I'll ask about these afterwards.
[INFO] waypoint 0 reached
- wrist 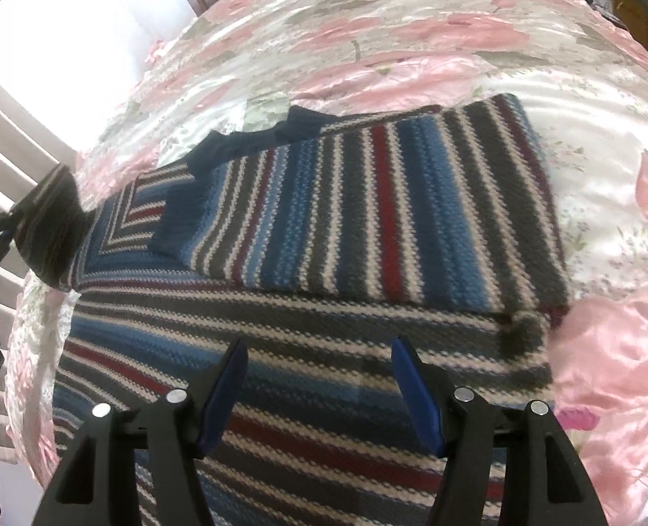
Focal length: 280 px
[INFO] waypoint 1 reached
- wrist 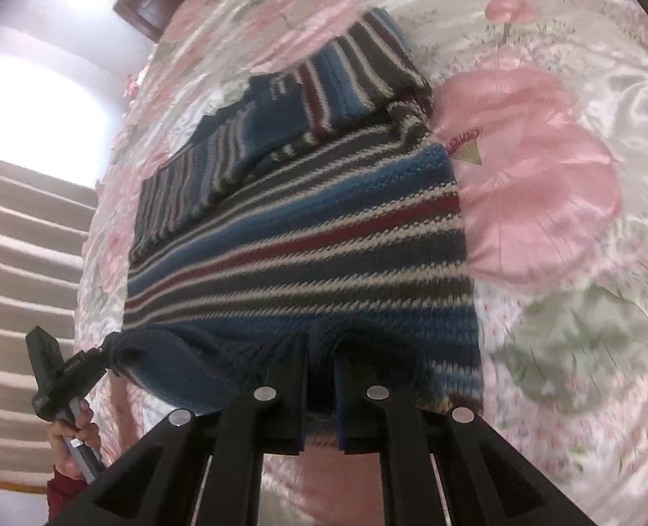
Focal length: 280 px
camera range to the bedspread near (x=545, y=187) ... 0.111 meters.
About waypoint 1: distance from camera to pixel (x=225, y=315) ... 0.240 meters.
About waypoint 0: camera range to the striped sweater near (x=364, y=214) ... 0.186 meters.
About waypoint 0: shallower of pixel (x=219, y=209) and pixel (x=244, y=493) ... Pixel (x=244, y=493).
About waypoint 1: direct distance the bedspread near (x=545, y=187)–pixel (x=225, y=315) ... 0.263 meters.
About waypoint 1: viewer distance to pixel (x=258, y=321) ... 0.216 meters.
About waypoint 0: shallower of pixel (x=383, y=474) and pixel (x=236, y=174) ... Pixel (x=383, y=474).
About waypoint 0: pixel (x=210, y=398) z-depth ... 0.072 meters.
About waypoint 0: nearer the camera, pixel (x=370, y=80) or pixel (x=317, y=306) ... Pixel (x=317, y=306).
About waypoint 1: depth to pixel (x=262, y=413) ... 0.068 meters.
